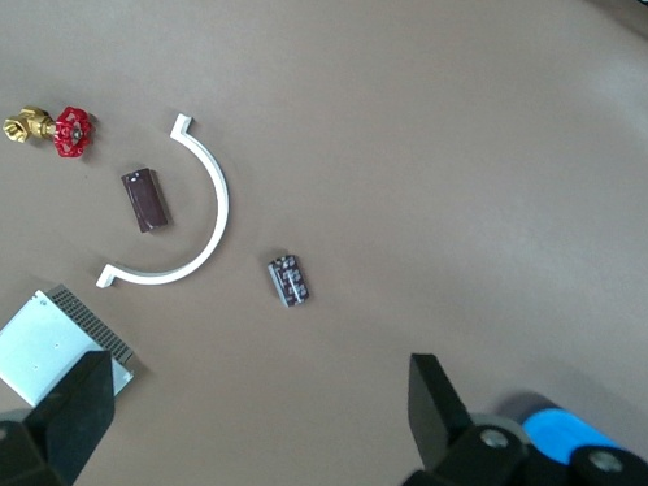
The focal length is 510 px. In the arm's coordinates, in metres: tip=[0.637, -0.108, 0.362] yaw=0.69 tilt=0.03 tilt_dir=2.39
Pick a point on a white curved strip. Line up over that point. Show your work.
White curved strip: pixel (179, 135)
Where the gripper would land: (285, 230)
Error right in the image ~ -0.101 m
Error up in the image ~ 0.100 m
Image right, in the arm's axes = (cos(yaw), sin(yaw)) = (cos(0.69), sin(0.69)) = (0.771, 0.637)
Image up, in the arm's axes = (-sin(yaw), cos(yaw)) = (-0.637, 0.771)
Move = error right * image right + error up * image up = -0.101 * (0.771, 0.637) + 0.100 * (-0.637, 0.771) = (-0.142, 0.013) m
Target = tip + move = (0.637, -0.108) + (-0.142, 0.013) = (0.495, -0.095) m
Length of the move = sqrt((-0.142)**2 + 0.013**2) = 0.143 m
Lined up to begin with (within 0.02 m)? 0.143 >= 0.02, so no
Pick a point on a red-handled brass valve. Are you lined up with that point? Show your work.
Red-handled brass valve: pixel (70, 131)
Where the gripper would land: (285, 230)
Error right in the image ~ -0.204 m
Error up in the image ~ 0.106 m
Image right, in the arm's axes = (cos(yaw), sin(yaw)) = (cos(0.69), sin(0.69)) = (0.771, 0.637)
Image up, in the arm's axes = (-sin(yaw), cos(yaw)) = (-0.637, 0.771)
Move = error right * image right + error up * image up = -0.204 * (0.771, 0.637) + 0.106 * (-0.637, 0.771) = (-0.225, -0.048) m
Target = tip + move = (0.637, -0.108) + (-0.225, -0.048) = (0.412, -0.156) m
Length of the move = sqrt((-0.225)**2 + (-0.048)**2) = 0.230 m
Lined up (within 0.02 m)? 0.230 >= 0.02, so no
